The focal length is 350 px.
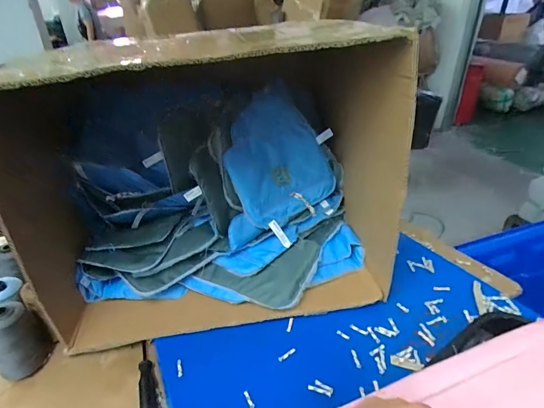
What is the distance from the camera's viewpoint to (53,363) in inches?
20.94

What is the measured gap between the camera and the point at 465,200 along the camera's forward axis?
1934mm

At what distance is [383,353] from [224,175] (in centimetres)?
38.9

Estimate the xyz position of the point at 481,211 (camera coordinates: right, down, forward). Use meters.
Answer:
(1.049, 0.035, 1.902)

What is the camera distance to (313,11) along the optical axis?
95.72 inches

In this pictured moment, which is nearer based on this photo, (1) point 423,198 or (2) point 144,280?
(2) point 144,280

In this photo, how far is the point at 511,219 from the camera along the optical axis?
1.854 m

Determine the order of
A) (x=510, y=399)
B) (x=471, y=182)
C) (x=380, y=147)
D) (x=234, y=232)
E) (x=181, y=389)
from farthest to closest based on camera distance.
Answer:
(x=471, y=182) > (x=234, y=232) > (x=380, y=147) > (x=181, y=389) > (x=510, y=399)

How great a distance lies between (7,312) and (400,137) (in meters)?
0.614

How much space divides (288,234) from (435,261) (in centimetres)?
28.4

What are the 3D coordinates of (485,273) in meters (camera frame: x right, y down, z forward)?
(0.406, 0.134, 0.724)

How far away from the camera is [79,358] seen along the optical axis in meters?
0.541

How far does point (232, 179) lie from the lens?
0.657m

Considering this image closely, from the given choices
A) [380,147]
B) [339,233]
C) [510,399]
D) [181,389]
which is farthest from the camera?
[339,233]

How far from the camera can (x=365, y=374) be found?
510 mm

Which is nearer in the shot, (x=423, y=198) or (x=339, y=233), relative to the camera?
(x=339, y=233)

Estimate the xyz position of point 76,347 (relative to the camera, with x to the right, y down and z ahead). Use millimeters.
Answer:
(-314, 230, 539)

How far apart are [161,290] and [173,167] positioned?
23.3cm

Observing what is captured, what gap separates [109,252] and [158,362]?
215mm

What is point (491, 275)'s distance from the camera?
0.719 meters

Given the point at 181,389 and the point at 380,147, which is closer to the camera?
the point at 181,389

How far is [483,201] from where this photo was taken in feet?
6.239

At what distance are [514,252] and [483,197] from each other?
973mm
